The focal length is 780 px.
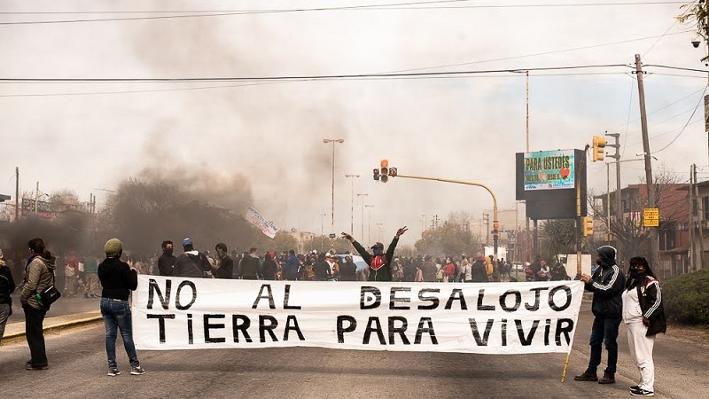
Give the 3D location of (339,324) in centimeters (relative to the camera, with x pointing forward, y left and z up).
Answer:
(991, 19, -160)

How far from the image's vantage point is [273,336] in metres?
9.93

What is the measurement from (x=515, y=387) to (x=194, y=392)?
354 cm

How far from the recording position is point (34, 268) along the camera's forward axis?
31.8 ft

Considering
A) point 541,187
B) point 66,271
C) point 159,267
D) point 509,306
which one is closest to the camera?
point 509,306

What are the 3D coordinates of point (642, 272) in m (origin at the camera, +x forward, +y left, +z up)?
(8.89, -3.28, -0.83)

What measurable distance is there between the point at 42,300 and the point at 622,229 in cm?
4740

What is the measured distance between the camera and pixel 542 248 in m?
74.6

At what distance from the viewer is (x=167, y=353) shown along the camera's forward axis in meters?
11.4

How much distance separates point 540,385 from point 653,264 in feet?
60.5

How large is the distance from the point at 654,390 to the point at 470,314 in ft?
7.52

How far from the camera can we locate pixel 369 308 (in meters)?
9.93

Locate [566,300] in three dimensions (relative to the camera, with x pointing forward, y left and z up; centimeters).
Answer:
(970, -264, -125)

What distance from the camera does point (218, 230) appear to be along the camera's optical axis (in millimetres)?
54156

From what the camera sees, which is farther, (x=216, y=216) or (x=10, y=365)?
(x=216, y=216)

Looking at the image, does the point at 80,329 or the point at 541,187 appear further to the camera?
the point at 541,187

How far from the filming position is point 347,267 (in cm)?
2494

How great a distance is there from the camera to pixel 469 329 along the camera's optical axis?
978 cm

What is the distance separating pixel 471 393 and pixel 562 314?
77.8 inches

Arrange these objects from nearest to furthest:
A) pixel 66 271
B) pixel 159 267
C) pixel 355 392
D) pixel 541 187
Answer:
pixel 355 392 < pixel 159 267 < pixel 66 271 < pixel 541 187

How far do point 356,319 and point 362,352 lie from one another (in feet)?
6.83

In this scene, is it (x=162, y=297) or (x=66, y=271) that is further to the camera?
(x=66, y=271)

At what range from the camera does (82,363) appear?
10.4 meters
